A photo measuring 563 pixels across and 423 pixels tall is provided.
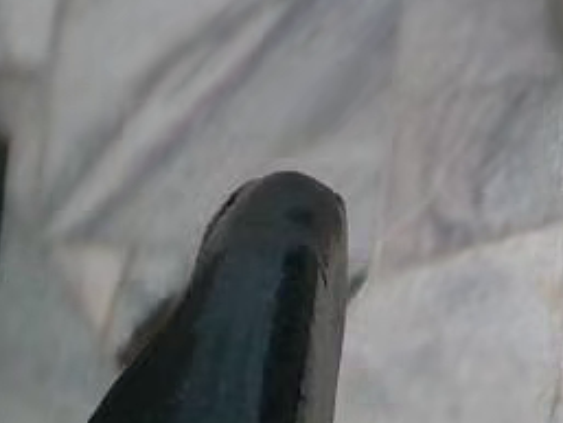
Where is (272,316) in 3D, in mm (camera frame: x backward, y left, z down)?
(-69, 1, 8)

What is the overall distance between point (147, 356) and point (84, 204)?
0.685 meters

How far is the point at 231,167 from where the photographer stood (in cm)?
69.3

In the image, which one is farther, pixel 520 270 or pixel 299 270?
pixel 520 270

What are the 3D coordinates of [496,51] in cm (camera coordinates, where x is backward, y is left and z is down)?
(-62.3, -15.4, -11.6)

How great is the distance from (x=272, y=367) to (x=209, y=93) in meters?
0.645

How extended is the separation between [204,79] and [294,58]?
0.075m

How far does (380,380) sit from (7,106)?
37.8 centimetres

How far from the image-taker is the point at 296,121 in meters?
0.674

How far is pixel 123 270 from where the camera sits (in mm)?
727

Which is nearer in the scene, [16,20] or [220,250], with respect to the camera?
[220,250]

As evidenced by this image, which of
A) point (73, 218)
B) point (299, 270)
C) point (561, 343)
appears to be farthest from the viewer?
point (73, 218)

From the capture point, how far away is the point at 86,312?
0.741m

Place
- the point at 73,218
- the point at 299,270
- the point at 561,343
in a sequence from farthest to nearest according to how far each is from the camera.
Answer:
the point at 73,218, the point at 561,343, the point at 299,270

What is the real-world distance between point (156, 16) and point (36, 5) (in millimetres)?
111

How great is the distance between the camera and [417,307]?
0.648 metres

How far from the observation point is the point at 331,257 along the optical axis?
0.287 ft

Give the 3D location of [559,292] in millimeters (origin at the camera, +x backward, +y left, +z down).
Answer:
(-615, -197, 58)

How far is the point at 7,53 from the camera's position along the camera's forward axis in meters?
0.763

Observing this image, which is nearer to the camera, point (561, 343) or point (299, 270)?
point (299, 270)

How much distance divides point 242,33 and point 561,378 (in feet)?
1.148

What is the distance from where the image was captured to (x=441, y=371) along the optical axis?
0.643m

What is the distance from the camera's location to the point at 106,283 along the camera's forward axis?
733mm
